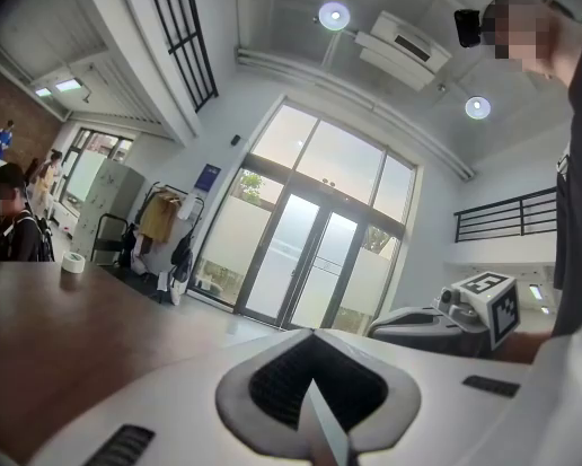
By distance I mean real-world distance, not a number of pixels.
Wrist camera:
The straight-line distance between point (178, 154) and point (239, 117) is 132 centimeters.
The camera sees point (187, 177) at a depth of 270 centimeters.
Of point (178, 154) and point (390, 131), the one nearer the lens is point (178, 154).
Out of point (239, 333) and point (239, 117), closest to the camera is point (239, 333).
Looking through the camera, point (367, 318) is about 290 centimeters away.
